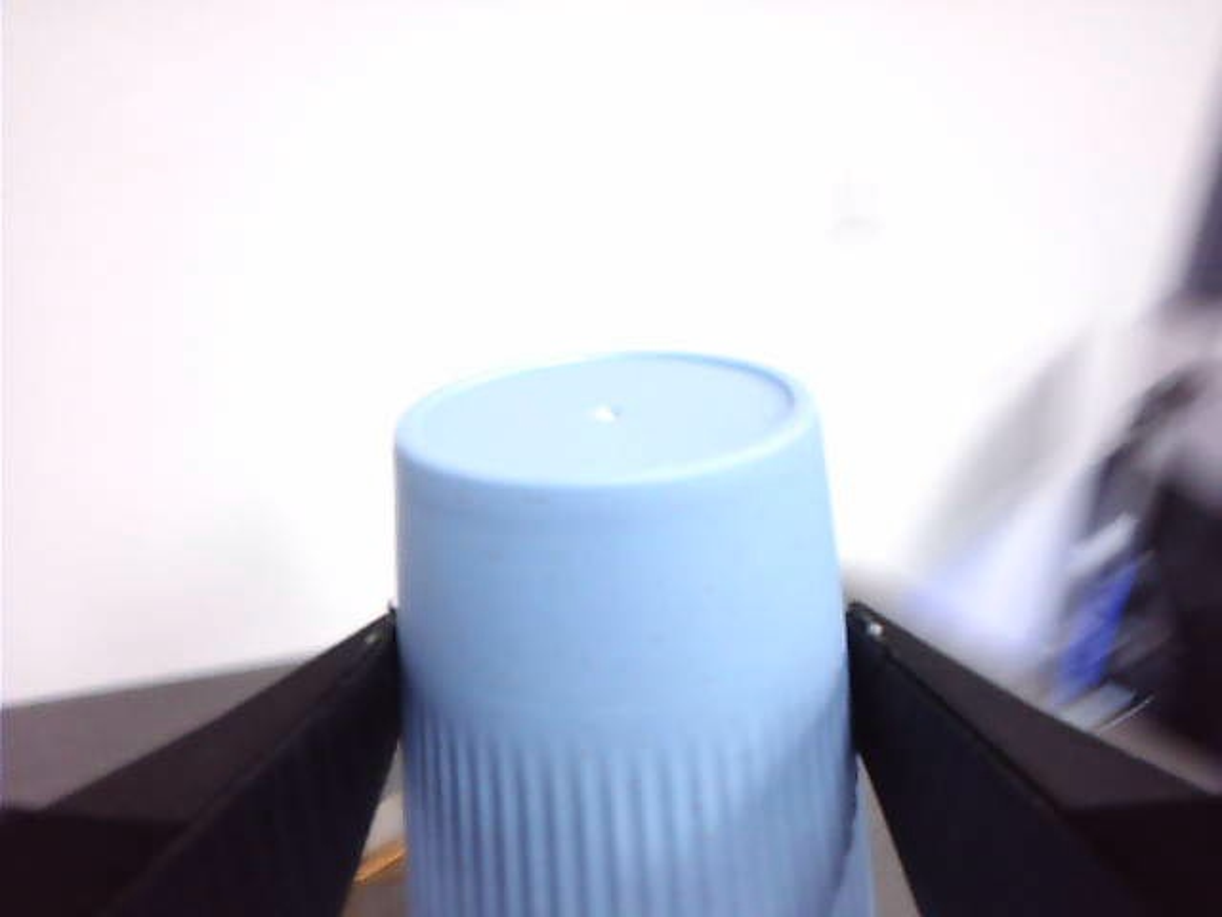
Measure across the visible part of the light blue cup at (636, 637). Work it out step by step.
Physical span: about 5.8 cm
Edge pixels: (402, 646), (843, 630)
Span in pixels = sqrt((843 - 402)^2 + (646 - 630)^2) = 441 px
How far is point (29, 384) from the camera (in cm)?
56.1
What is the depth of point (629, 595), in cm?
9.5
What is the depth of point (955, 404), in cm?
115.5
